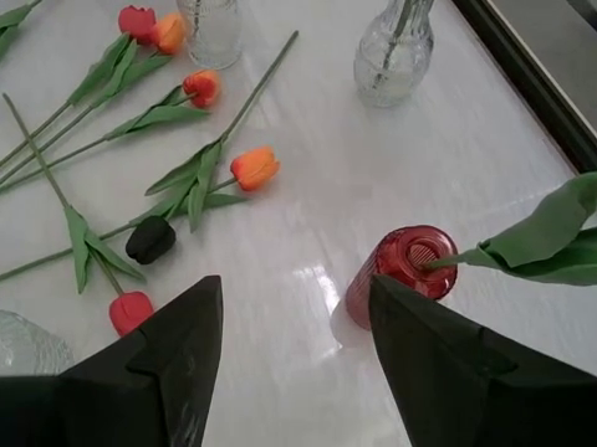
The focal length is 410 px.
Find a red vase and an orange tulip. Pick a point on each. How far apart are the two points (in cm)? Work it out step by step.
Red vase: at (412, 246), depth ≈ 24.3 cm
Orange tulip: at (255, 167), depth ≈ 37.4 cm
Difference across the image ≈ 11.6 cm
Depth difference = 37.4 - 24.3 = 13.1 cm
Total distance = √(difference across the image² + depth difference²) = √(11.6² + 13.1²) = 17.5 cm
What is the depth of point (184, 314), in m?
0.080
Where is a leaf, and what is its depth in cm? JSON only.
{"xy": [77, 227], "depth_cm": 37.2}
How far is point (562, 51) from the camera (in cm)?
160.4
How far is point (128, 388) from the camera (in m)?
0.049
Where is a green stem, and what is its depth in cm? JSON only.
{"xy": [64, 107], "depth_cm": 44.3}
